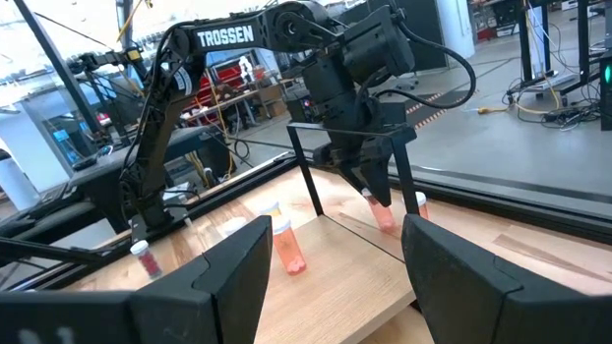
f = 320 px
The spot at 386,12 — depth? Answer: 33 centimeters.
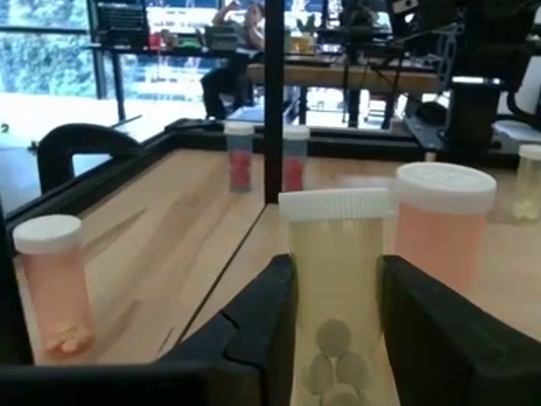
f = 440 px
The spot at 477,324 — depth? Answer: 7 centimeters.
